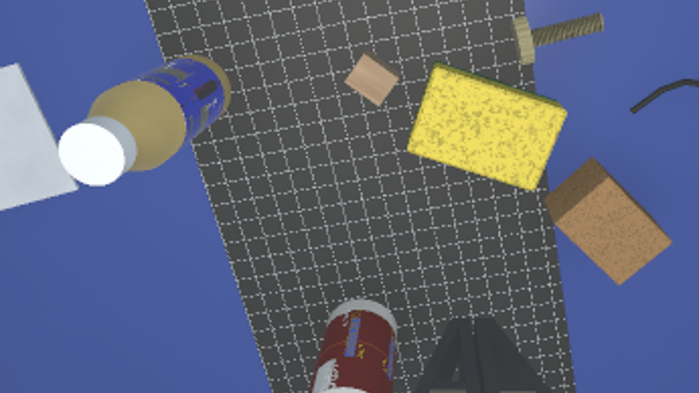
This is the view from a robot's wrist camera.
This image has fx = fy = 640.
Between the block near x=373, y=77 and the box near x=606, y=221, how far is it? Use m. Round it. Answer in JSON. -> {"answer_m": 0.17}
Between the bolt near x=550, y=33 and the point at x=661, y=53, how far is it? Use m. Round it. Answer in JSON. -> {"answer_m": 0.08}
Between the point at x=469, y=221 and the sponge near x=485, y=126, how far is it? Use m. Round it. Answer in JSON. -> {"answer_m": 0.08}
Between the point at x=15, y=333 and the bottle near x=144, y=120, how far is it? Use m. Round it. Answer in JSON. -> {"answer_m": 0.29}
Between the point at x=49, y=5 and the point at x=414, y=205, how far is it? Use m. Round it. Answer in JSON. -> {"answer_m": 0.27}
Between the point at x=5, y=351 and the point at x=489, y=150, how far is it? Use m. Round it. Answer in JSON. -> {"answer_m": 0.41}
